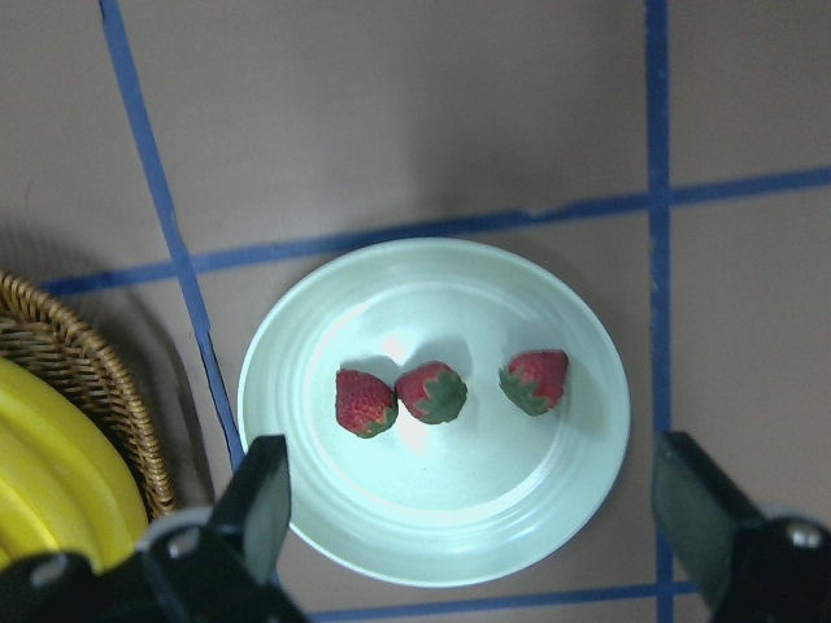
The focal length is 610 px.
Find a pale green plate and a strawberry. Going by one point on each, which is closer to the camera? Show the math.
Pale green plate: at (457, 502), depth ~ 34.4 cm
Strawberry: at (533, 379), depth ~ 28.9 cm
Comparison: 28.9 < 34.4
Closer to the camera: strawberry
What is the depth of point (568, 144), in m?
0.28
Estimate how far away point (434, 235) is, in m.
0.30
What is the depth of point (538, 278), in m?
0.28
